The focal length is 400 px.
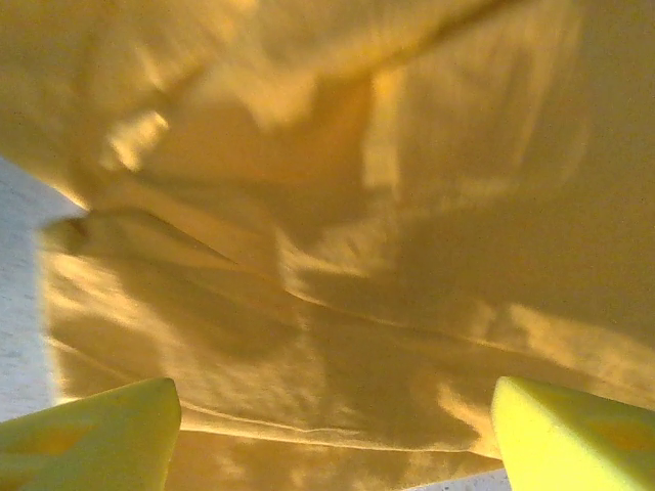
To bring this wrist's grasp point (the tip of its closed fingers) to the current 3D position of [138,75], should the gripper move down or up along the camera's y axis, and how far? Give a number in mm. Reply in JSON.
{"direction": "up", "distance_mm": 126}

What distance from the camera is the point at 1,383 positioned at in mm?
233

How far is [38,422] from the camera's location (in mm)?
71

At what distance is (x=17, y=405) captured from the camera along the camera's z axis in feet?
0.760

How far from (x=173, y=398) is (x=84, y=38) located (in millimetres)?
213

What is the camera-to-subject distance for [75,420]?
2.81 inches

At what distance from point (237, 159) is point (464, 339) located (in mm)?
123

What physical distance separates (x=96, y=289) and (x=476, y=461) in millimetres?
188

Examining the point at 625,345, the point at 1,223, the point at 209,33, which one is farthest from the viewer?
the point at 1,223

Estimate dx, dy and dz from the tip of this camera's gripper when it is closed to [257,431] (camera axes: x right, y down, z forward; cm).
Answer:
(-3.0, 3.8, 6.7)

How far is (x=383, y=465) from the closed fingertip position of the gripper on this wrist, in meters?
0.116

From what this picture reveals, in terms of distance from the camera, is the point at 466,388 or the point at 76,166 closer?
the point at 466,388

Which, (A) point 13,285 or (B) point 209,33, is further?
(A) point 13,285

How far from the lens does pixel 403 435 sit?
0.168 metres

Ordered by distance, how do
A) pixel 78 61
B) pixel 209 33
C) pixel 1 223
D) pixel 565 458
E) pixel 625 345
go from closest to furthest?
pixel 565 458 → pixel 625 345 → pixel 209 33 → pixel 78 61 → pixel 1 223

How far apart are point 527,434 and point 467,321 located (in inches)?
3.53

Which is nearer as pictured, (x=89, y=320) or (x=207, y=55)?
(x=89, y=320)

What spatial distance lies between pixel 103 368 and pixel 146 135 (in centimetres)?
11.3

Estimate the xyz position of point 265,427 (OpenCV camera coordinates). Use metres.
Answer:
(-0.025, 0.071, 0.160)

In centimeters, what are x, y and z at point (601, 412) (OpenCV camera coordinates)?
(4.9, 2.9, 7.1)

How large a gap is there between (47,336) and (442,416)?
17.0 cm

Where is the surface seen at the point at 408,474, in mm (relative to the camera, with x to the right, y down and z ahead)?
(38, 107, 189)

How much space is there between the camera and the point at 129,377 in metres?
0.166

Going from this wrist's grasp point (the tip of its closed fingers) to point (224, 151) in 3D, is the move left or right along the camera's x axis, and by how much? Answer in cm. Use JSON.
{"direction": "left", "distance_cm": 4.7}

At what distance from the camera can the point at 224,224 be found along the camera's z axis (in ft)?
0.563

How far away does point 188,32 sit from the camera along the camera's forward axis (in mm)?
196

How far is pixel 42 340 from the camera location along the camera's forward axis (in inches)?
9.07
